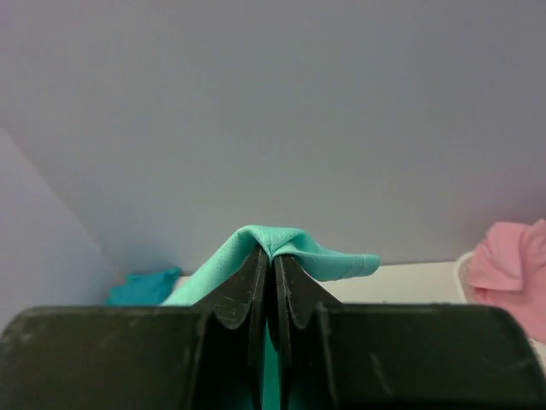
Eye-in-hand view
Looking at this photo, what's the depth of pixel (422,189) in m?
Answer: Around 0.683 meters.
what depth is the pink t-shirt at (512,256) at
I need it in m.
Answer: Depth: 0.617 meters.
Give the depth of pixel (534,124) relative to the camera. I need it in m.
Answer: That's 0.563 meters.
